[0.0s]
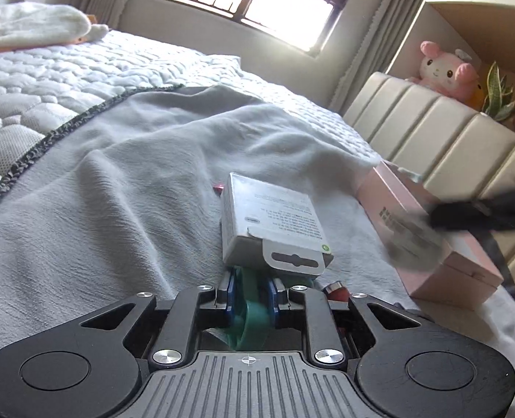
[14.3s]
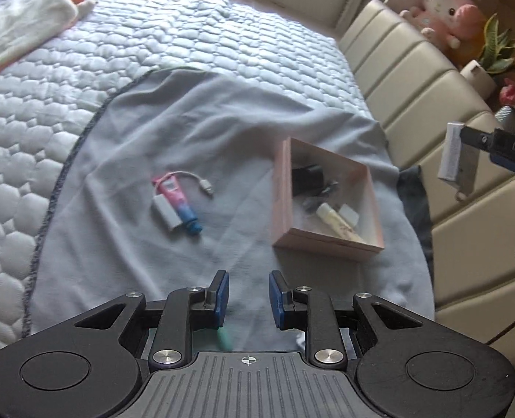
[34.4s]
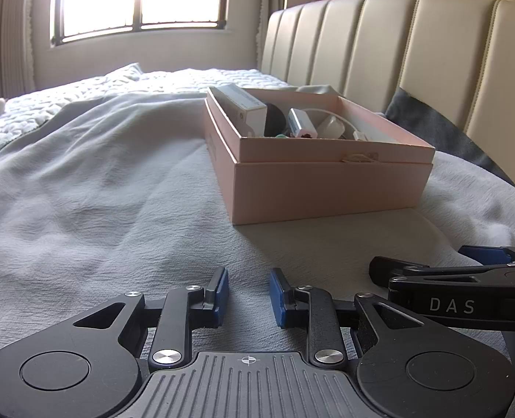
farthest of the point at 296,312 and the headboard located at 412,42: headboard located at 412,42
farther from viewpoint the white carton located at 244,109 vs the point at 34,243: white carton located at 244,109
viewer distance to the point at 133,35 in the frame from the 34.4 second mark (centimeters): 161
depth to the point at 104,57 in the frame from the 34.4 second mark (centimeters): 162
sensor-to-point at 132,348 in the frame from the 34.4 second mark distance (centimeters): 7
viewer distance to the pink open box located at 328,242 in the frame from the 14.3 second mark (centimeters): 44
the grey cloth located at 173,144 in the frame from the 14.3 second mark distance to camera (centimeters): 48
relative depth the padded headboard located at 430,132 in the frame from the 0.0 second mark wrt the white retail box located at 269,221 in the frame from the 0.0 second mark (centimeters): 59
